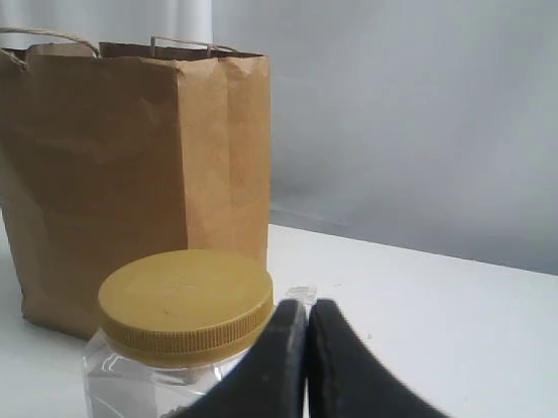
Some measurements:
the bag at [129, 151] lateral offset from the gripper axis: 129 mm to the left.
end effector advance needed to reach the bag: 279 mm.
